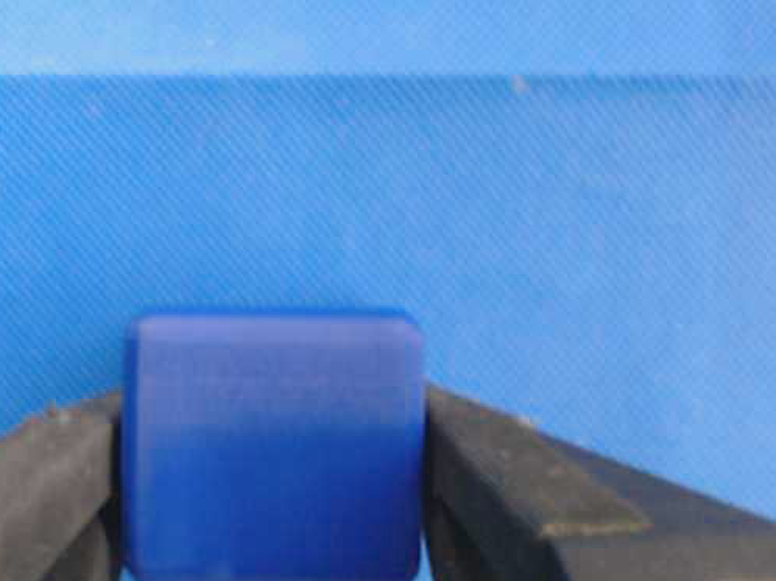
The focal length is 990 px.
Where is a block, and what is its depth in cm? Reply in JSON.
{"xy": [271, 427], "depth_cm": 13.3}
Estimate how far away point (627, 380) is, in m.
0.17
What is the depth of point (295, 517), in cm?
13.3
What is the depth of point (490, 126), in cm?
17.0
